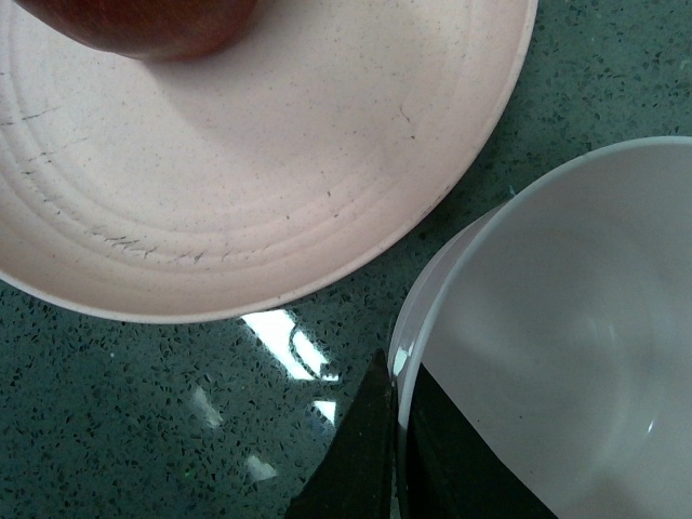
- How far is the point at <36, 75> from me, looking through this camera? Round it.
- Roughly 7 in
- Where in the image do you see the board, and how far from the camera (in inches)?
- I can't see the board here.
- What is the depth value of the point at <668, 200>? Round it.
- Roughly 4 in
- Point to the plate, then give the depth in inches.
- <271, 184>, 6 in
